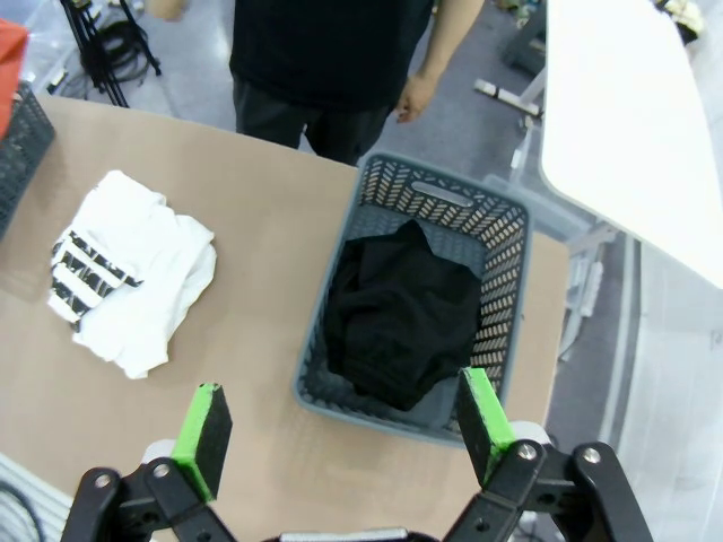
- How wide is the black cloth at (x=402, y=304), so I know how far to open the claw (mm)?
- 161 mm.
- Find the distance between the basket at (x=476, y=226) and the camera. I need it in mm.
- 557 mm.
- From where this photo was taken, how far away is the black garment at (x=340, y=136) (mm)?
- 884 mm.
